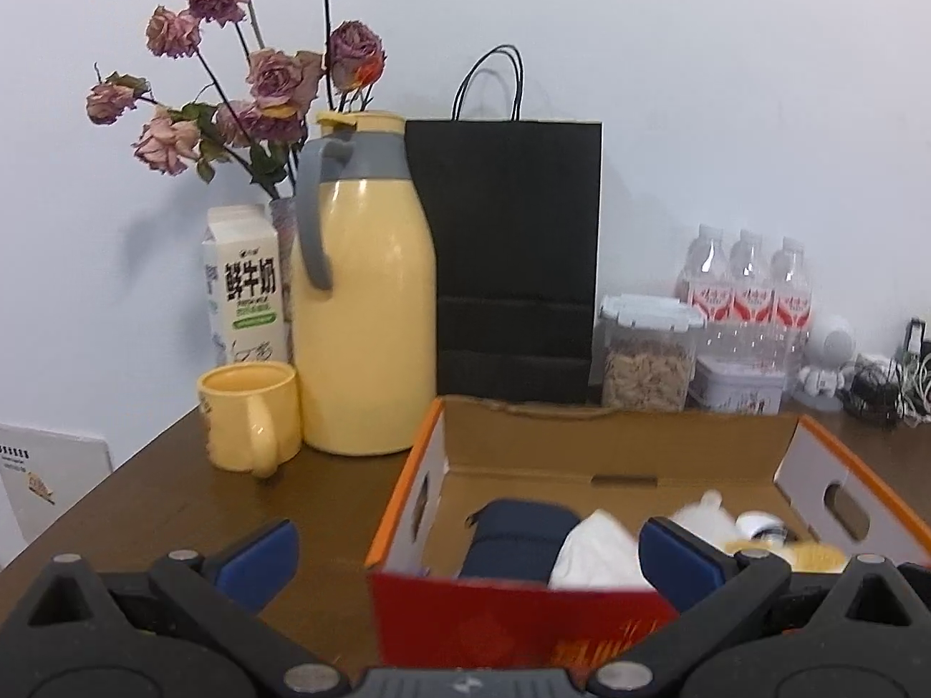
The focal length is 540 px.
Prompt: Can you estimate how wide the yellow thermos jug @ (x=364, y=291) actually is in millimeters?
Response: 130

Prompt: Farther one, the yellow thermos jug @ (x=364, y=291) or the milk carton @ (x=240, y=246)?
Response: milk carton

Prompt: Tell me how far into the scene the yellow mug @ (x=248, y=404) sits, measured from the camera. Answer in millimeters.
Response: 415

